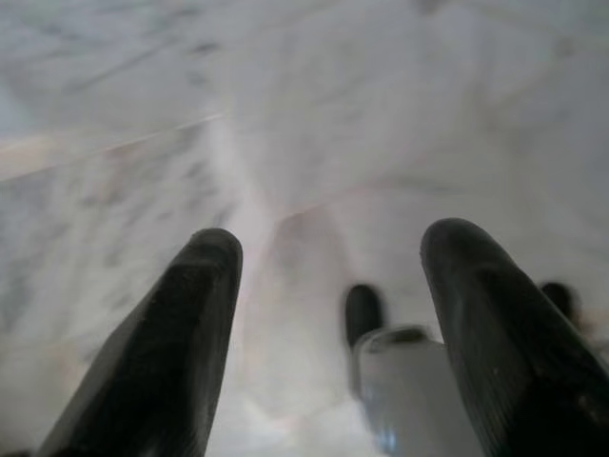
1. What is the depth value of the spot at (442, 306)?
9.1 cm
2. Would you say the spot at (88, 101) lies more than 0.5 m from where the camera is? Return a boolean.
true
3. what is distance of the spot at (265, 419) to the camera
64.9 cm
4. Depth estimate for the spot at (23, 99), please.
79.7 cm
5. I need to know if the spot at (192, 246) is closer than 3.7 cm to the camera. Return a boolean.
false
